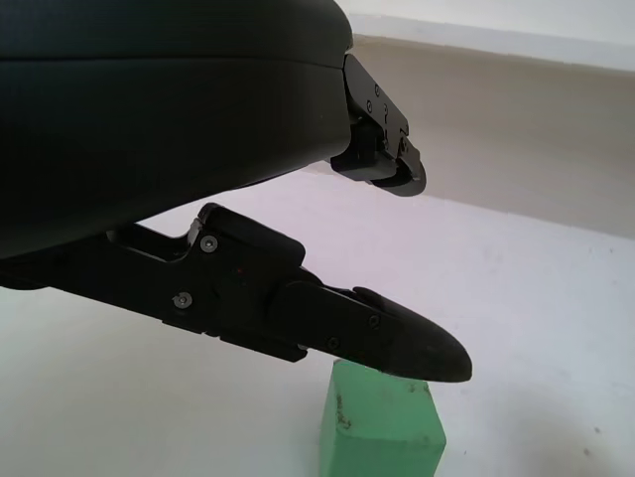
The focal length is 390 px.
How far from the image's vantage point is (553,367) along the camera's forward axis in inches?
11.27

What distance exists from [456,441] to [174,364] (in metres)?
0.190

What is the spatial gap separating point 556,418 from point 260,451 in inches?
7.52

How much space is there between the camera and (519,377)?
27.7cm

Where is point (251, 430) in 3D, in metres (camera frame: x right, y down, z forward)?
(-0.040, 0.119, 0.236)

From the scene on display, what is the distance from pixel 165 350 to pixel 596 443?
0.949 feet

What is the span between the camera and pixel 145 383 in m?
0.258

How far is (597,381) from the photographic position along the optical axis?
0.914 ft

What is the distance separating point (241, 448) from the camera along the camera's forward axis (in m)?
0.228

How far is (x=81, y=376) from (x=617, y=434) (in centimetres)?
35.2

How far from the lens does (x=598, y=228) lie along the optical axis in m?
0.473

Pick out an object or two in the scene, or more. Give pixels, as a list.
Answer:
- green block (381, 421)

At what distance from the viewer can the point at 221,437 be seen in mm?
232

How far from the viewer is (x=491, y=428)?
0.242 meters

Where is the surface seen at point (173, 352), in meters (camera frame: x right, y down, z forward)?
(-0.102, 0.083, 0.275)
